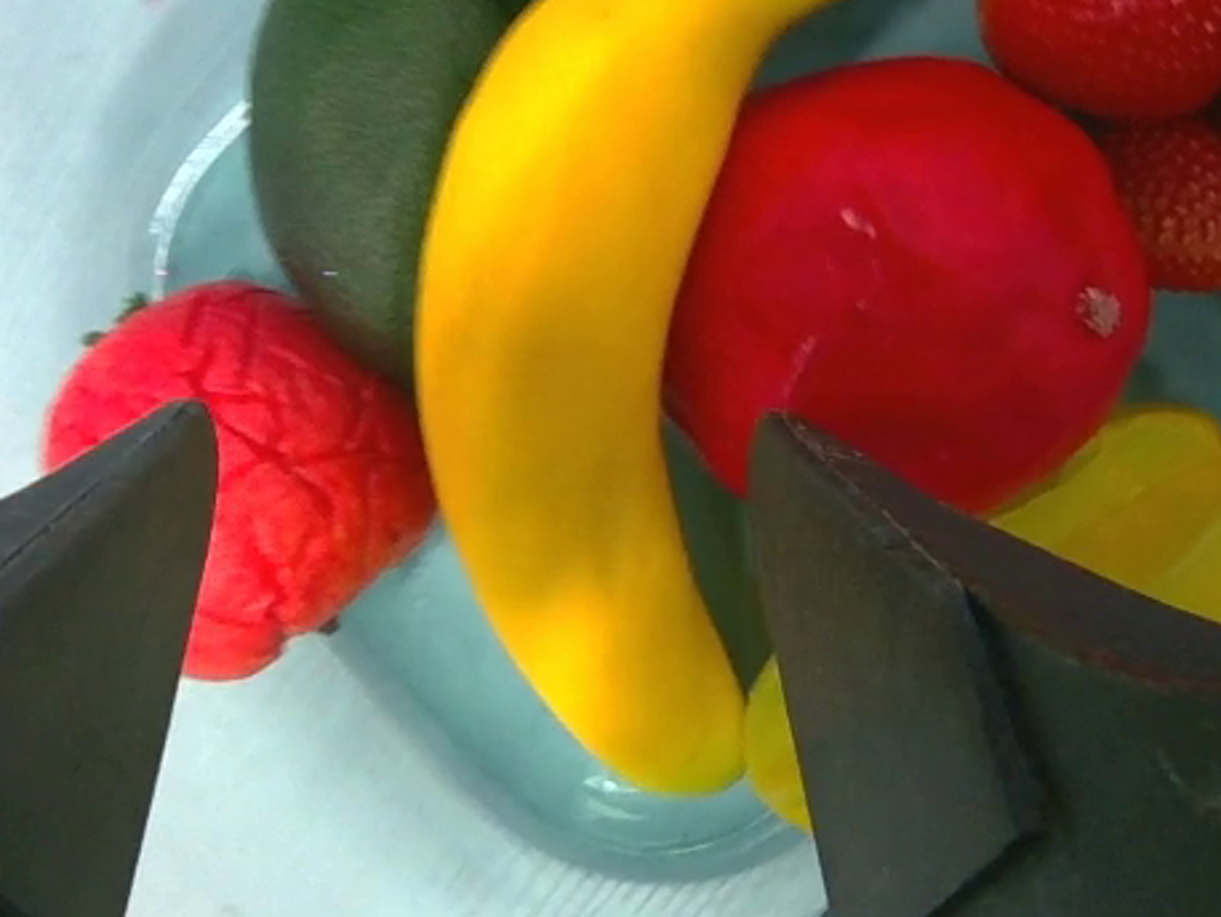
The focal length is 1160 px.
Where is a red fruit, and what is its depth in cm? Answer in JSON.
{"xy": [323, 505], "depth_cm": 18.0}
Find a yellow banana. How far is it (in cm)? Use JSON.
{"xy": [590, 129], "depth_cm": 14.6}
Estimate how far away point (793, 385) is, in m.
0.16
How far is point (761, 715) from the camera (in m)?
0.19
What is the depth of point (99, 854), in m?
0.11
